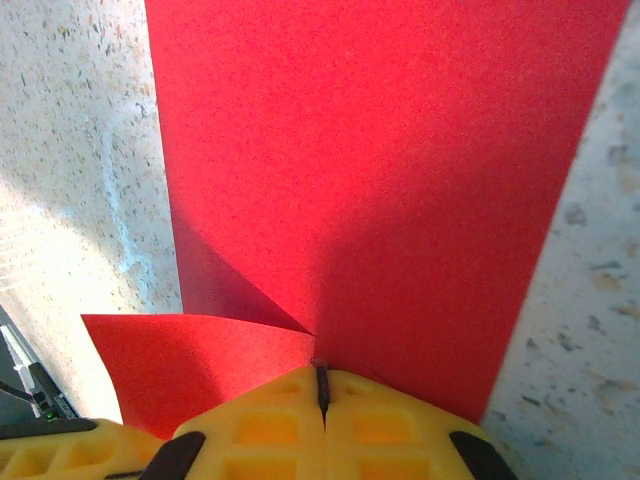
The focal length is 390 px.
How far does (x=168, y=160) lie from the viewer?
109mm

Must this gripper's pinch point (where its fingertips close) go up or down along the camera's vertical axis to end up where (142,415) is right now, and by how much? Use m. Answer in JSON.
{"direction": "down", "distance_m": 0.022}

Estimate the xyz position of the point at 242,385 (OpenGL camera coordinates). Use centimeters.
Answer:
(-2.3, -4.1, -11.3)

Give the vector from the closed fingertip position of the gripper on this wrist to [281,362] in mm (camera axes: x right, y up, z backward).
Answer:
(-12, 4, -7)

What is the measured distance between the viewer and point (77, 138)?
0.152m

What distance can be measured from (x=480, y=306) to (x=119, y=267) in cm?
15.3

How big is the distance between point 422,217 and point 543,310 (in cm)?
2.2

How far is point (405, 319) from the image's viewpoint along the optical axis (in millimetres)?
71

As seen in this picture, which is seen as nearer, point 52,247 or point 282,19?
point 282,19

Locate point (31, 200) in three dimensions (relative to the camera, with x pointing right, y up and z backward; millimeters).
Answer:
(-174, 26, -232)

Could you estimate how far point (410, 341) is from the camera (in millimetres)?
72

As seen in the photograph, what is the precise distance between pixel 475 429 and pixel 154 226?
0.111 meters

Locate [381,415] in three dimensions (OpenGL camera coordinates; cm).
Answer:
(1.1, -3.1, -7.0)

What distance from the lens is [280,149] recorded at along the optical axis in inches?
3.11

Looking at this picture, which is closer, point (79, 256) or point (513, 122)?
point (513, 122)

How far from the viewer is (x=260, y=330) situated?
10.0 cm

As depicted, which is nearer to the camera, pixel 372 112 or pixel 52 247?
pixel 372 112

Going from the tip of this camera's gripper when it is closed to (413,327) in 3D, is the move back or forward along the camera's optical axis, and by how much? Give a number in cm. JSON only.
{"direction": "back", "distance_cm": 2.3}

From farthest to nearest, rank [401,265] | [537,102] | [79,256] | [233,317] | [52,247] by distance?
[52,247] > [79,256] > [233,317] > [401,265] > [537,102]

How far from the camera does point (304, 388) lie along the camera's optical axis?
7.8 cm

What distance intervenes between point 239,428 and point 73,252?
18.6 cm

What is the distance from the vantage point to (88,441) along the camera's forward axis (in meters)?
0.104

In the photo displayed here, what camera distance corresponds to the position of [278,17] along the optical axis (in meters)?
0.069

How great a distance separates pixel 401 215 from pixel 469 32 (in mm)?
28

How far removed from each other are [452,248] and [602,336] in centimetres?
2.2

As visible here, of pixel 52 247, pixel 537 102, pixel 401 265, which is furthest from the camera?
pixel 52 247

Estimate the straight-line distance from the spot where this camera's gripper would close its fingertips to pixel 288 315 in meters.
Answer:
0.020
